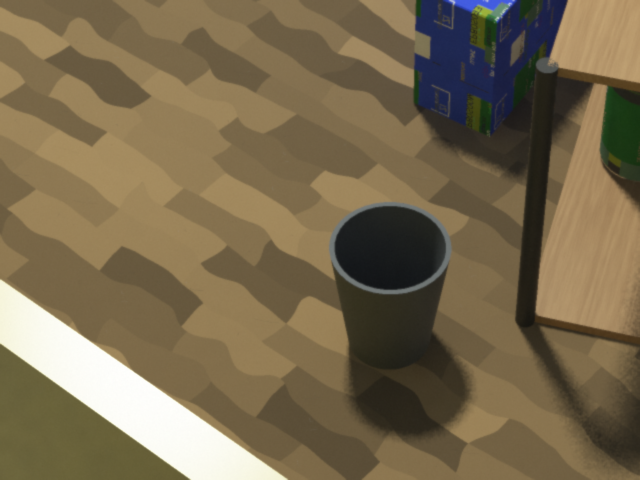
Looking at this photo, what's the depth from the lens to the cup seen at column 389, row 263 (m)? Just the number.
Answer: 1.30
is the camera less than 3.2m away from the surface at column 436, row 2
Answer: Yes
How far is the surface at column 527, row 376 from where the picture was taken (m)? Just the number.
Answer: 1.29
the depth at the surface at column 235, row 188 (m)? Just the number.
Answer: 1.39
